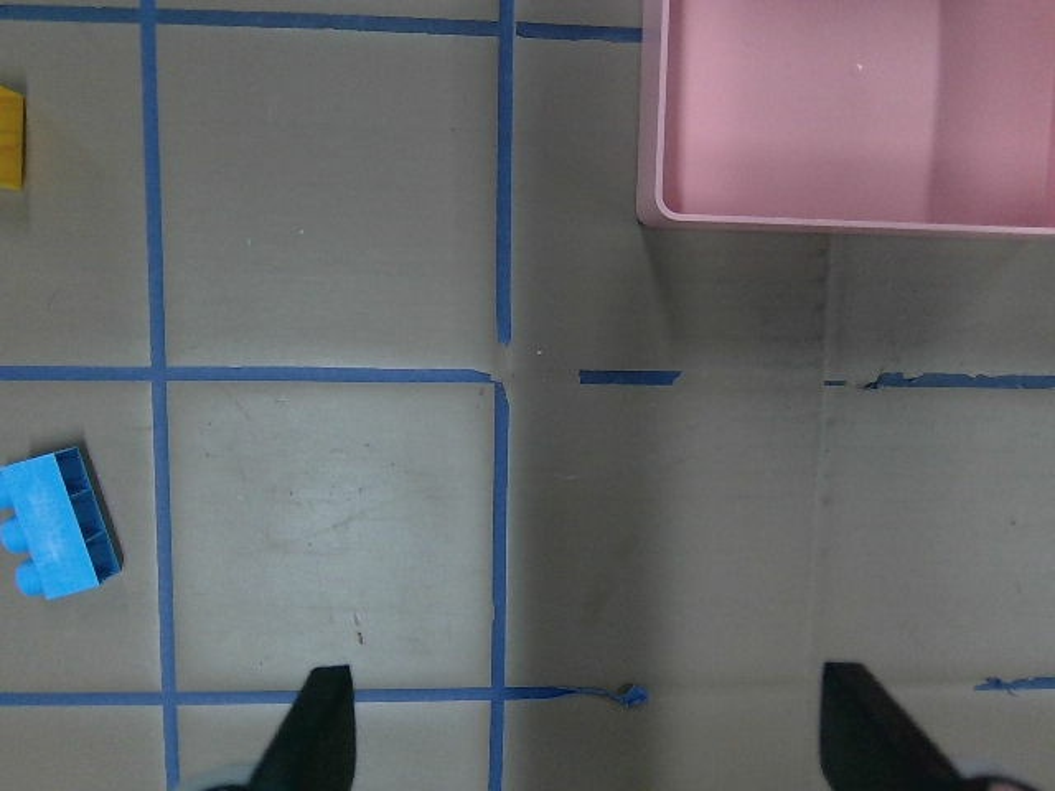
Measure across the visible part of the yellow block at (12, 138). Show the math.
True size ≈ 6.2 cm
Opposite edges: (12, 91), (12, 188)
Size in the image = 188 - 91 = 97 px
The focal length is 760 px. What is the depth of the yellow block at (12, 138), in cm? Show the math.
Distance = focal length × true size / size in the image = 760 × 6.2 / 97 = 48.6 cm
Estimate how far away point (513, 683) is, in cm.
57.3
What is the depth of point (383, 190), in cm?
53.0
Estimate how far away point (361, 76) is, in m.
0.52
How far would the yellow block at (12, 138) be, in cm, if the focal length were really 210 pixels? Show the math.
Distance = focal length × true size / size in the image = 210 × 6.2 / 97 = 13.4 cm
